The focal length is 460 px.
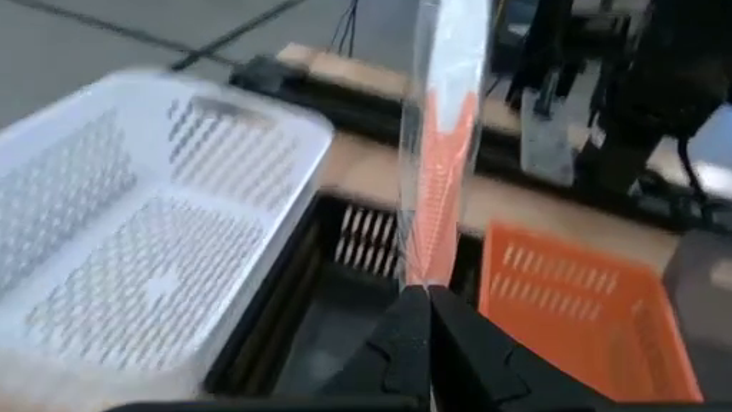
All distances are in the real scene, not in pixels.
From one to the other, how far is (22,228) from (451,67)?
250 mm

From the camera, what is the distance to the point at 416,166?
0.395ft

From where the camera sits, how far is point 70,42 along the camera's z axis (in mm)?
2419

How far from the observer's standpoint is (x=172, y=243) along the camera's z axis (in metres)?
0.307

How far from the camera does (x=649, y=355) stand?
254mm

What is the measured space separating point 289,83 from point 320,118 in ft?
0.201

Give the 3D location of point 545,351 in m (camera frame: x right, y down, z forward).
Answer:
(0.115, 0.093, 0.290)

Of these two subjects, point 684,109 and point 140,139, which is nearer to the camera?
point 140,139

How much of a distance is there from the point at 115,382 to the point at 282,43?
111.44 inches

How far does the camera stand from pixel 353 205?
0.297 meters

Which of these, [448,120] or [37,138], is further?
[37,138]

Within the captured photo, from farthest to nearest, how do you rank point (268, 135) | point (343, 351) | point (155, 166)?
point (155, 166)
point (268, 135)
point (343, 351)

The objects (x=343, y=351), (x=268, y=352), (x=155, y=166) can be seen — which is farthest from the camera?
(x=155, y=166)

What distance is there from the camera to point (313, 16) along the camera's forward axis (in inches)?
127.57

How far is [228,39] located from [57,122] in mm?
2695

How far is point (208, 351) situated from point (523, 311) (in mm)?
213

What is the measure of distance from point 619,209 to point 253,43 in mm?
2631

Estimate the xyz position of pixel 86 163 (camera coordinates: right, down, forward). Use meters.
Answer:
(-0.172, -0.026, 0.290)

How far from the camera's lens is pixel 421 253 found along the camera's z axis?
113 millimetres

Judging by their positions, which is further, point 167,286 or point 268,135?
point 268,135

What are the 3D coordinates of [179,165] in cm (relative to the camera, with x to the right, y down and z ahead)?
(-13.3, -2.9, 33.4)

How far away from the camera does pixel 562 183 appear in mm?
417

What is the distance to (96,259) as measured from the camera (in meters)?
0.287
